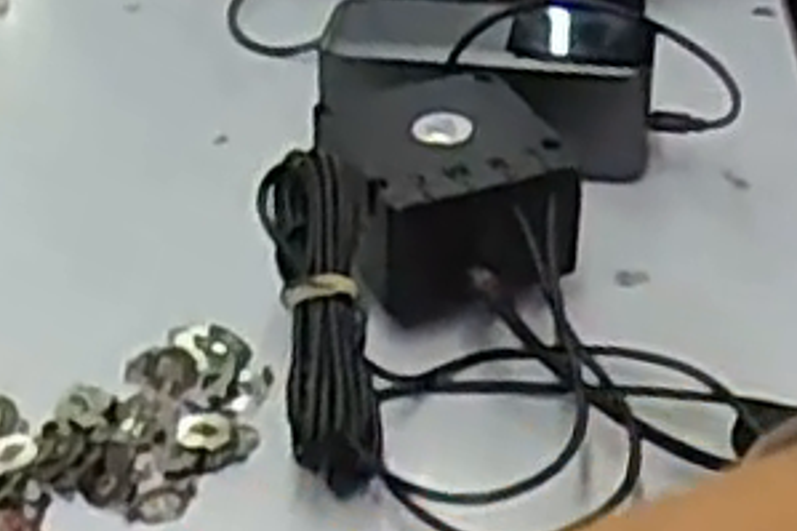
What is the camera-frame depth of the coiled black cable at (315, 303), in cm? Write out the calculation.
Opposite edges: (300, 151), (348, 498)
True size parallel to the image plane ≈ 10.8 cm
Apparent size = √((348 − 300)² + (498 − 151)²) = 350 px
Focal length ≈ 1600 px
Distance from the camera = focal length × true size ÷ apparent size = 1600 × 10.8 ÷ 350 = 49.4 cm
